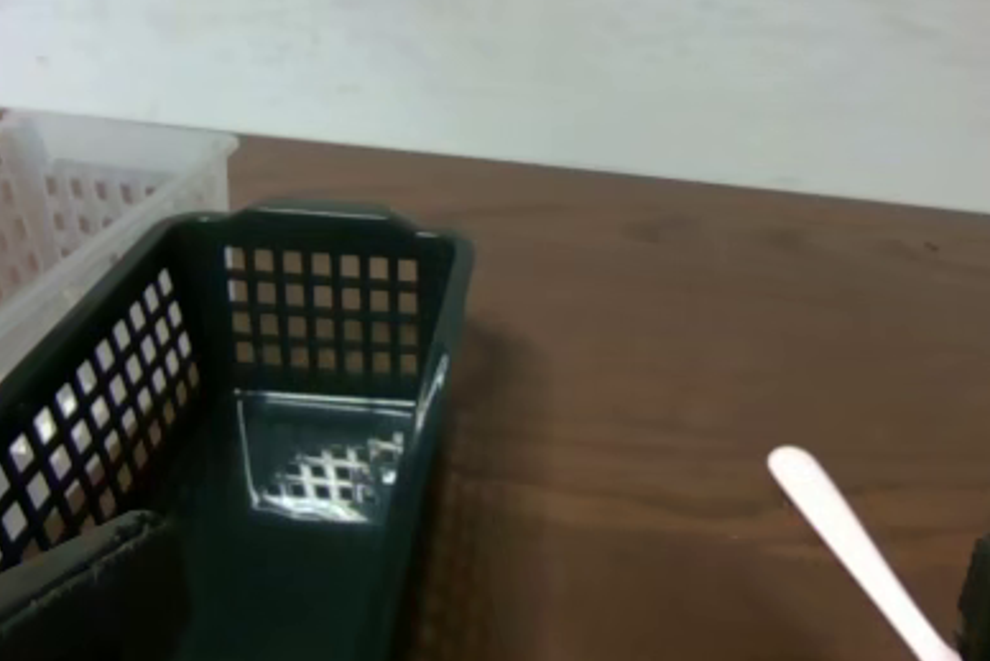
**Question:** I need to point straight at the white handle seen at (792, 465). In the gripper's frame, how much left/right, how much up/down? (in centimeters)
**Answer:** Right: 10cm, down: 15cm.

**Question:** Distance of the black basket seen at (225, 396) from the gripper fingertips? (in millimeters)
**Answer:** ~321mm.

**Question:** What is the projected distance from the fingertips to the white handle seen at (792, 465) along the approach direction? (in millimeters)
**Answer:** ~223mm.

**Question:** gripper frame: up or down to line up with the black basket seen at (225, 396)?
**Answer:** Down.

